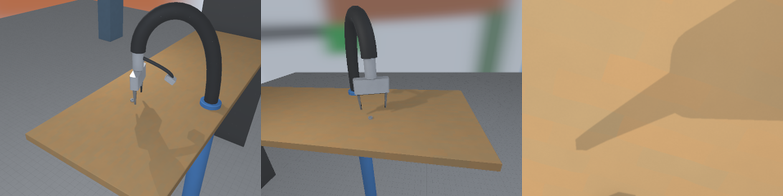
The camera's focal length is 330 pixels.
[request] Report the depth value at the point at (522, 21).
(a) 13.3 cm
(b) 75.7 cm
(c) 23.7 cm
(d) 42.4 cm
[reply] a
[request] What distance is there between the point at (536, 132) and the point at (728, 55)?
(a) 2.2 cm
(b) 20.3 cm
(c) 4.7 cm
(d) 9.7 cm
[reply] d
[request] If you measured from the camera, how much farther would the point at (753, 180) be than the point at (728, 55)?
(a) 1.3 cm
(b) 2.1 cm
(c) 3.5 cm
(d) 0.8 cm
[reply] c
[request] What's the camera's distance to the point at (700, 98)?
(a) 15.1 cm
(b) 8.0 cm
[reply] a
